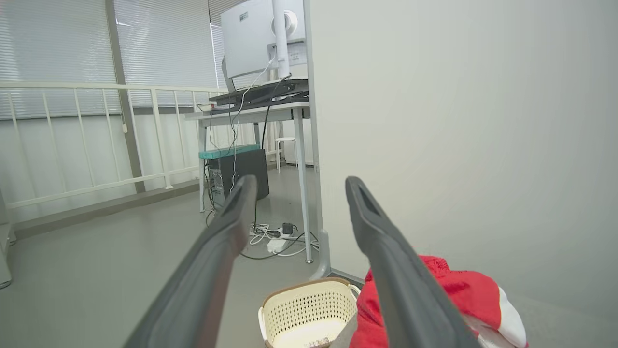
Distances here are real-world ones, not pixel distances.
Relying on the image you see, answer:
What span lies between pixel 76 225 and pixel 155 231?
3.221ft

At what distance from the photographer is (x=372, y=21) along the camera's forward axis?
2.319ft

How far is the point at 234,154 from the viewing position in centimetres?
174.5

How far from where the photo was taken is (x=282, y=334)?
0.70 metres

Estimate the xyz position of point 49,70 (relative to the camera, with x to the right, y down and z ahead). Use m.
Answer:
(-1.977, -0.746, 1.687)

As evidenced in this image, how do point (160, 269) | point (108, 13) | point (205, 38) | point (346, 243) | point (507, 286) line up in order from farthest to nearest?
1. point (205, 38)
2. point (108, 13)
3. point (160, 269)
4. point (346, 243)
5. point (507, 286)

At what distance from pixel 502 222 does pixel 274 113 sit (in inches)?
35.96

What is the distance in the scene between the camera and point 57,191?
1848mm

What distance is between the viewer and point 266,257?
4.251ft

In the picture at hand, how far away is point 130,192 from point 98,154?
43.4 centimetres

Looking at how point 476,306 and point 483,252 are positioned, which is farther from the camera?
point 483,252

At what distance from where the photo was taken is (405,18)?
0.65 meters

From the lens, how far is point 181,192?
2.47 m

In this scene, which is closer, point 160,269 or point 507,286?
point 507,286

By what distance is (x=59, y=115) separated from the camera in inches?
70.08

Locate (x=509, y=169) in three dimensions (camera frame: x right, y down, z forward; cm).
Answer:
(51.6, 0.4, 58.9)

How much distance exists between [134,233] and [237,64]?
1.48 m

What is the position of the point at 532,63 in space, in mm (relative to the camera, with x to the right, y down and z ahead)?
(516, -241, 517)

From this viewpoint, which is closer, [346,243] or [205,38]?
[346,243]

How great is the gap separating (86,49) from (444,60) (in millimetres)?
2557

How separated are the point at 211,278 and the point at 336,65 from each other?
84.8cm

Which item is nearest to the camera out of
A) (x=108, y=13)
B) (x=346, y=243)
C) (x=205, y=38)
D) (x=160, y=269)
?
(x=346, y=243)

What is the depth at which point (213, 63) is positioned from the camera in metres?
2.52
